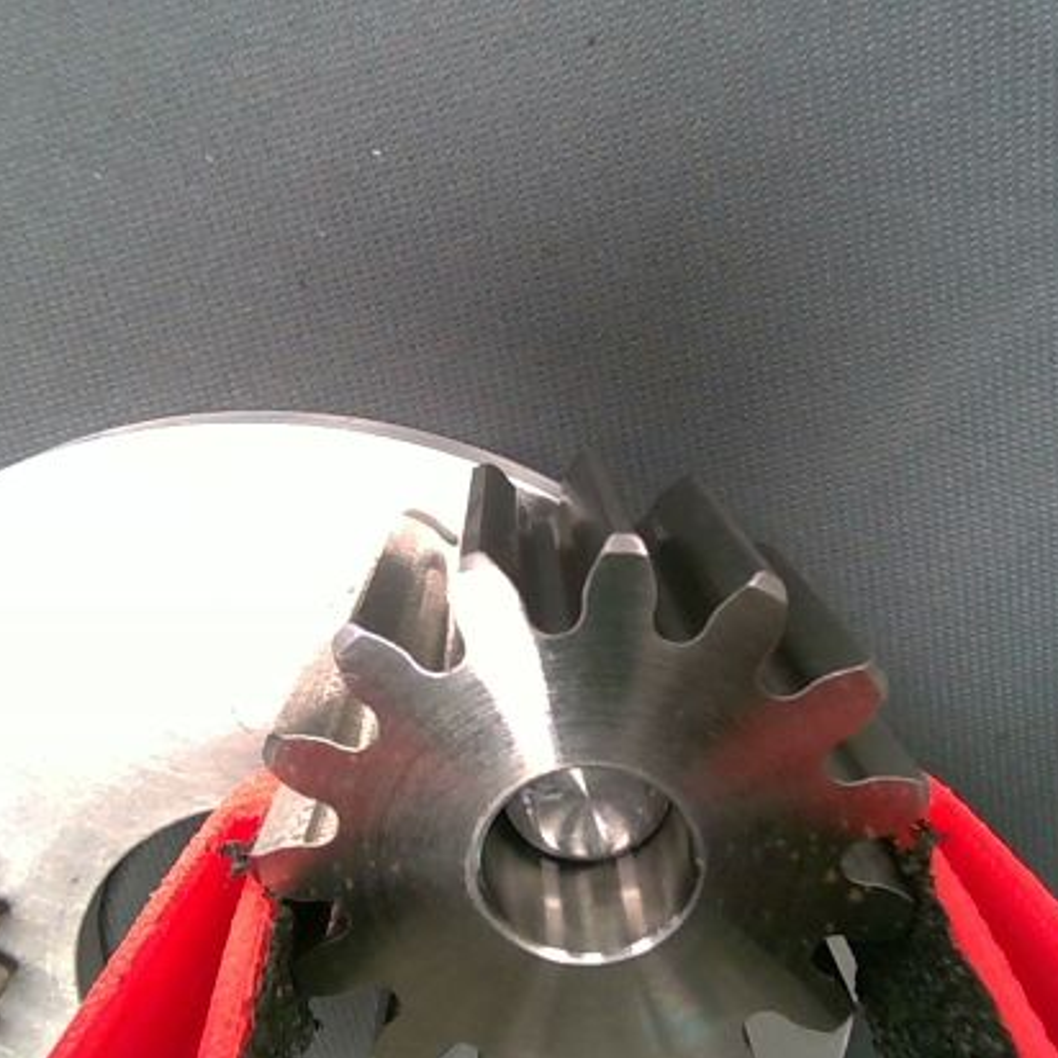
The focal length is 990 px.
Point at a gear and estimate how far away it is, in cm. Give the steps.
Location: (607, 779)
Endpoints: (454, 1044), (758, 552)
Apparent size = √((758 − 454)² + (1044 − 552)²) = 578 px
True size ≈ 4.4 cm
Distance = focal length × true size / apparent size = 990 × 4.4 / 578 = 7.5 cm
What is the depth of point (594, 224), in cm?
10.3
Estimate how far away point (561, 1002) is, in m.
0.07
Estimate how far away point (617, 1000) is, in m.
0.07
